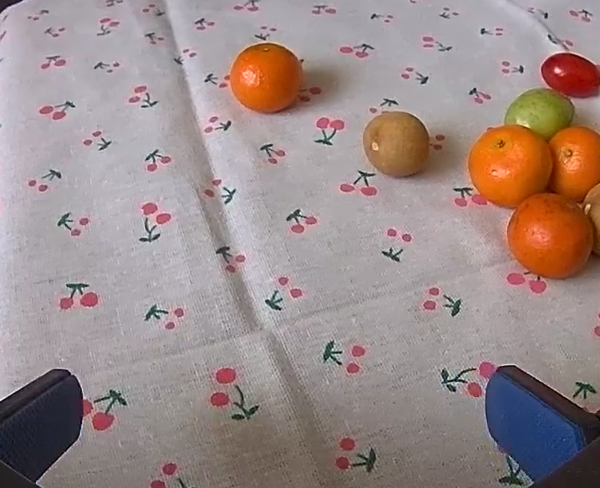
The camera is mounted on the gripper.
<question>Estimate depth: the point at [338, 221]. Reply in plain English.</question>
<answer>The camera is 23.1 cm from the point at [338, 221].</answer>
<question>How far from the camera would you say the point at [77, 358] is? Reply in plain English.</question>
<answer>Its depth is about 19.3 cm.</answer>
<question>Compared with the point at [170, 104], is the point at [360, 397] closer to the camera? True or false?</question>
<answer>true</answer>
<question>Along the viewing direction, how far away is the point at [31, 163]? Reply in plain English.</question>
<answer>25.2 cm, roughly.</answer>
<question>Checking: how far is the point at [230, 173] from my camera right now? Reply in plain English.</question>
<answer>That's 24.9 cm.</answer>
<question>Estimate depth: the point at [174, 340]. Reply in plain English.</question>
<answer>Estimated at 19.9 cm.</answer>
<question>what is distance between the point at [174, 340] and the point at [360, 397]
Reply in plain English.</question>
<answer>It's about 6.2 cm.</answer>
